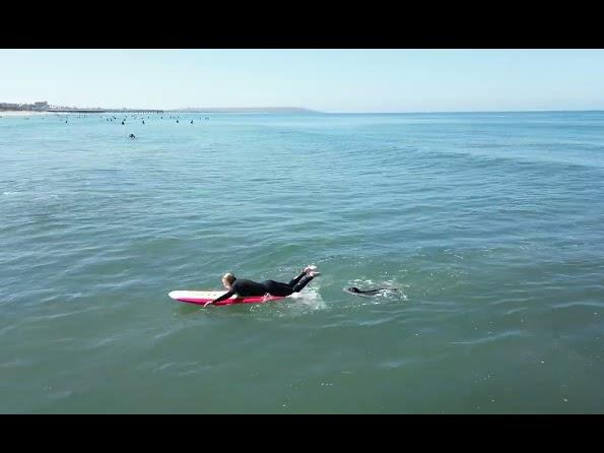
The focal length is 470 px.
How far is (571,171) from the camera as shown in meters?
45.4

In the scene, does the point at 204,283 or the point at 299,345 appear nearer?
the point at 299,345

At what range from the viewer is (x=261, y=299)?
666 inches

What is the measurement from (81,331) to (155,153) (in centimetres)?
5420

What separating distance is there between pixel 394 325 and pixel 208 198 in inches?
915

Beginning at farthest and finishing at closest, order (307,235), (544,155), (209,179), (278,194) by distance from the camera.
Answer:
(544,155), (209,179), (278,194), (307,235)

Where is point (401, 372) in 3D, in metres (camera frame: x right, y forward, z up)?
(2.78, 12.93, -4.07)

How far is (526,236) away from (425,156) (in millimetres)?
38993

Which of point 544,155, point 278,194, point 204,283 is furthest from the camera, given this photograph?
point 544,155

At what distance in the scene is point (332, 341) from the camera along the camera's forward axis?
14.6 metres

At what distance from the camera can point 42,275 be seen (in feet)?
65.2

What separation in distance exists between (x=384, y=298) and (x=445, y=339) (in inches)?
127

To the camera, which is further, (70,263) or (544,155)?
(544,155)

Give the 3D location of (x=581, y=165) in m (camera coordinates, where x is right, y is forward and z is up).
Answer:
(29.72, 49.25, 6.53)

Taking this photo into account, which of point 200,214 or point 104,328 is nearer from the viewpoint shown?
point 104,328

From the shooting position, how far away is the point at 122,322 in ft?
52.5

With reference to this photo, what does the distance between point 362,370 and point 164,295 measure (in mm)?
8631

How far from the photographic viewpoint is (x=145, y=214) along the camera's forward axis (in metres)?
30.0

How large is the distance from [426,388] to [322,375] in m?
2.84

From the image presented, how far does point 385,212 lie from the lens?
30421 millimetres

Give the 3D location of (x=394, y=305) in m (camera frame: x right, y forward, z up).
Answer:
(3.31, 16.63, -2.82)

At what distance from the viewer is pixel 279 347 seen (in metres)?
14.4

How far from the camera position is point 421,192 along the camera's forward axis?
37.2m
